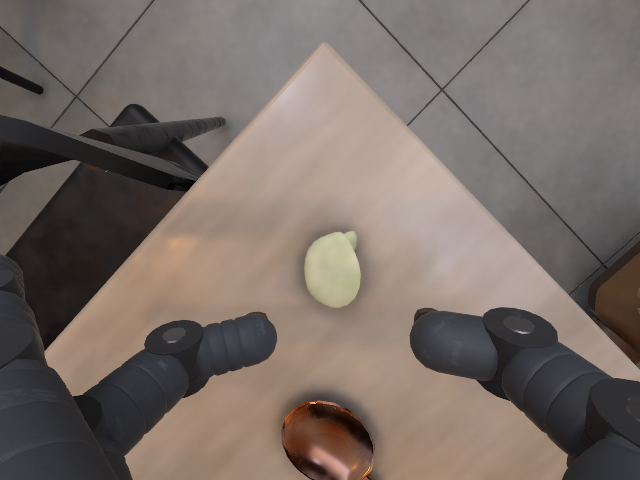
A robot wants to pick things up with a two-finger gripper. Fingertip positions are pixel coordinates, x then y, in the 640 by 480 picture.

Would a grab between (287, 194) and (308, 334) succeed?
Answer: No

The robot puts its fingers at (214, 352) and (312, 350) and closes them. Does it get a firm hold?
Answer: No

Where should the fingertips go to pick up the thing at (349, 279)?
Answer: [[280, 268], [381, 263]]

